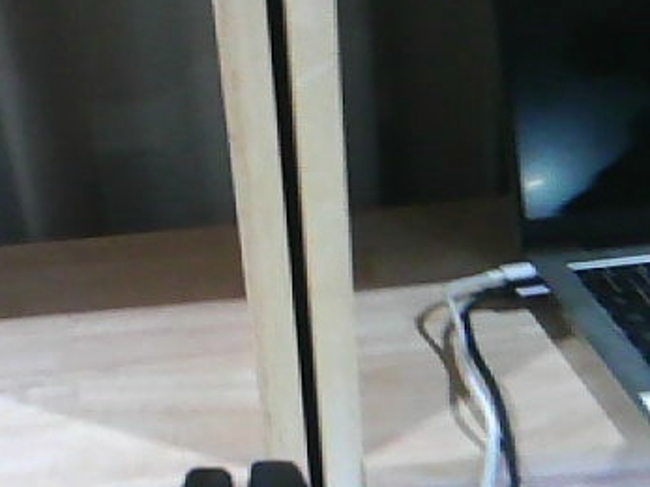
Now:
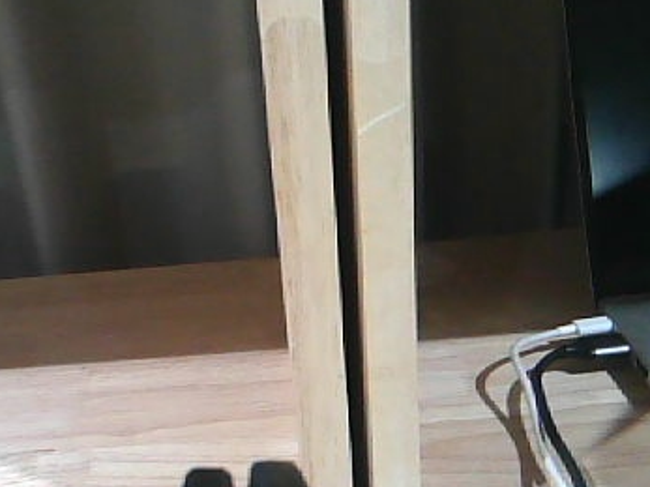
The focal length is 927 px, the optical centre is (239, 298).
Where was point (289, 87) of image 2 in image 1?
[238, 47]
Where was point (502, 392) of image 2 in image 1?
[438, 329]
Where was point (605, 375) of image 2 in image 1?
[527, 312]
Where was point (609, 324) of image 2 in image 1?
[531, 270]
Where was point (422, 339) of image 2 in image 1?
[368, 286]
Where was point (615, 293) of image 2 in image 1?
[539, 245]
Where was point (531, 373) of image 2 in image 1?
[461, 312]
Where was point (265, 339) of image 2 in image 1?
[230, 291]
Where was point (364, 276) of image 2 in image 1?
[304, 208]
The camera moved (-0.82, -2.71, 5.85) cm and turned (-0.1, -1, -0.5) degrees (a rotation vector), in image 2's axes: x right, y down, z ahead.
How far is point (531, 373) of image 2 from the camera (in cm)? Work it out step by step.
Match in image 1: (461, 312)
Lens distortion: small
Corrected for the turn = (461, 312) rotated by (0.1, 1, 0.5) degrees = (478, 312)
Disparity in y = 312 - 373 = -61 px
Pixels from centre = 312 - 298 = 14 px
Depth = (focal length · move down - pixels from centre · move ahead) / disparity = (927 · (-2.71) - 14 · 5.85) / (-61) = (-2512.17 - 81.9) / (-61) = -2594.07 / (-61) = 42.5 cm
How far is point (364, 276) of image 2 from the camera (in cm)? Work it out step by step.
Match in image 1: (304, 208)
Lens distortion: small
Corrected for the turn = (304, 208) rotated by (0.1, 1, 0.5) degrees = (321, 207)
Disparity in y = 207 - 276 = -69 px
Pixels from centre = 207 - 298 = -91 px
Depth = (focal length · move down - pixels from centre · move ahead) / disparity = (927 · (-2.71) - (-91) · 5.85) / (-69) = (-2512.17 - (-532.35)) / (-69) = -1979.82 / (-69) = 28.7 cm
